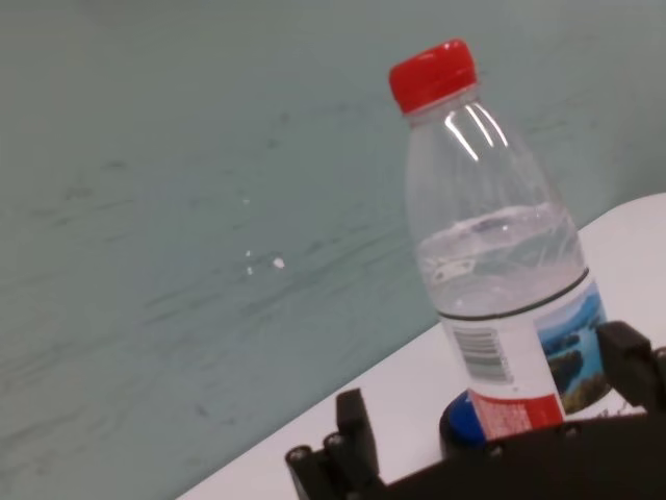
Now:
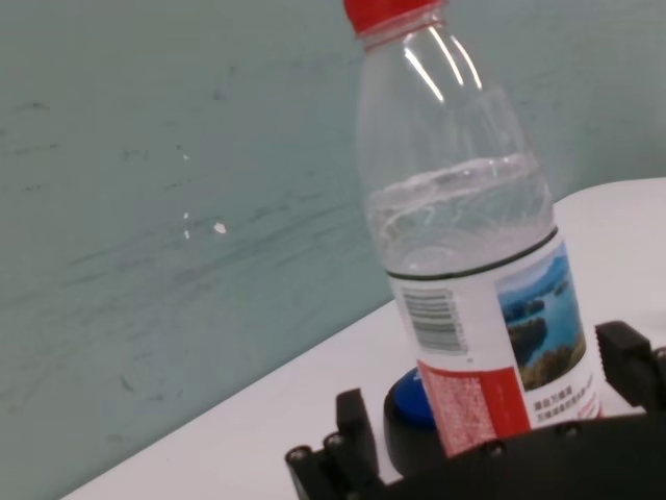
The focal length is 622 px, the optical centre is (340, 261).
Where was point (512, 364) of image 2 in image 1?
[553, 391]
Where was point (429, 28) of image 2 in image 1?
[465, 107]
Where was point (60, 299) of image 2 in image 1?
[142, 336]
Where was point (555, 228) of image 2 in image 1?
[586, 269]
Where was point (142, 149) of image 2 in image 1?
[207, 197]
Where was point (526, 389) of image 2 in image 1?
[566, 413]
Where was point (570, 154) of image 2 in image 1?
[610, 170]
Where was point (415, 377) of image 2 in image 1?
[467, 399]
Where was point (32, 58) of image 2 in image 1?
[111, 124]
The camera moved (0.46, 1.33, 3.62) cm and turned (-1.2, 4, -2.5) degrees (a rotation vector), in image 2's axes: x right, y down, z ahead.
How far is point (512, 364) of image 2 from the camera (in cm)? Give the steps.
Match in image 1: (553, 391)
Lens distortion: small
With the camera's turn undone = (553, 391) rotated by (1.2, -4, 2.5) degrees = (499, 383)
Parallax in y = 383 - 364 = 19 px
Pixels from centre = 383 - 261 = 122 px
Depth = (focal length · move down - pixels from centre · move ahead) / parallax = (622 · 1.33 - 122 · 3.62) / 19 = (827.26 - 441.64) / 19 = 385.62 / 19 = 20.3 cm
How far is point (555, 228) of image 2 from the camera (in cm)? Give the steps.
Match in image 1: (586, 269)
Lens distortion: small
With the camera's turn undone = (586, 269) rotated by (1.2, -4, 2.5) degrees = (537, 265)
Parallax in y = 265 - 228 = 37 px
Pixels from centre = 265 - 261 = 4 px
Depth = (focal length · move down - pixels from centre · move ahead) / parallax = (622 · 1.33 - 4 · 3.62) / 37 = (827.26 - 14.48) / 37 = 812.78 / 37 = 22.0 cm
